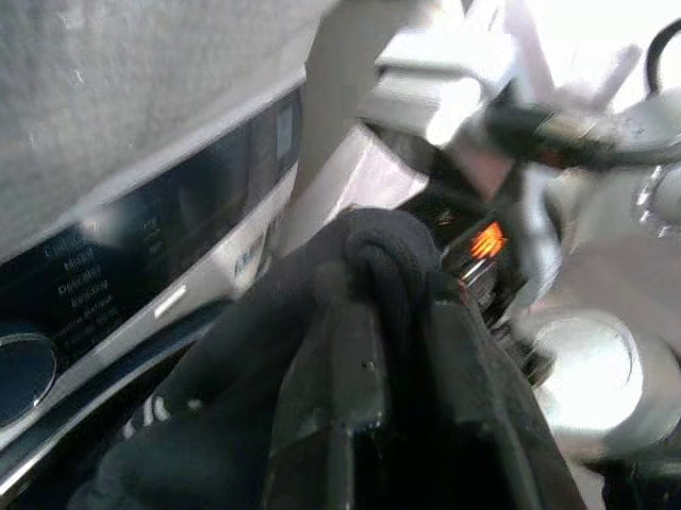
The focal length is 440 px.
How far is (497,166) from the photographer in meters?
0.126

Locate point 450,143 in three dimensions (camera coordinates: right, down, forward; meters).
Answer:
(0.026, -0.028, 0.112)

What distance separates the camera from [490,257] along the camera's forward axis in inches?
5.94

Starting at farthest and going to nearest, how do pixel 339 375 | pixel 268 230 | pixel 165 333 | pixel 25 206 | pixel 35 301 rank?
1. pixel 268 230
2. pixel 165 333
3. pixel 35 301
4. pixel 25 206
5. pixel 339 375

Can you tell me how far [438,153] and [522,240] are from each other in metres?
0.058

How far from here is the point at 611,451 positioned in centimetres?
24.2

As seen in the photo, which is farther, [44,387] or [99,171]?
[44,387]

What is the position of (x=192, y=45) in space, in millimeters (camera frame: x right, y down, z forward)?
(-60, -81, 166)

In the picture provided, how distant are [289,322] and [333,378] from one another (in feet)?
0.167

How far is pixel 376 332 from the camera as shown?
0.070 m

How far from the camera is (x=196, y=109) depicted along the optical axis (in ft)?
0.689

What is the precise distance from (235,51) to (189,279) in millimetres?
199

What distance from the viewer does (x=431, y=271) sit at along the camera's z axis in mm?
85

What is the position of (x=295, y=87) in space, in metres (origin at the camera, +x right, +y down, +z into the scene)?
(-0.046, -0.146, 0.380)

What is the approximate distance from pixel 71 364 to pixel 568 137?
29.5 centimetres

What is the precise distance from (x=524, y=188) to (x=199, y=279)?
0.293 metres

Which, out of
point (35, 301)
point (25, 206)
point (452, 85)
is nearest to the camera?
point (452, 85)

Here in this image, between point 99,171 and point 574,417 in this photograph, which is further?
point 574,417

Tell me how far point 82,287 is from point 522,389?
0.844 feet

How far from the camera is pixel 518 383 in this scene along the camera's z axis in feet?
0.215

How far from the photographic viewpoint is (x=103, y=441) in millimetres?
324

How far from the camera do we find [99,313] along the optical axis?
0.887 feet
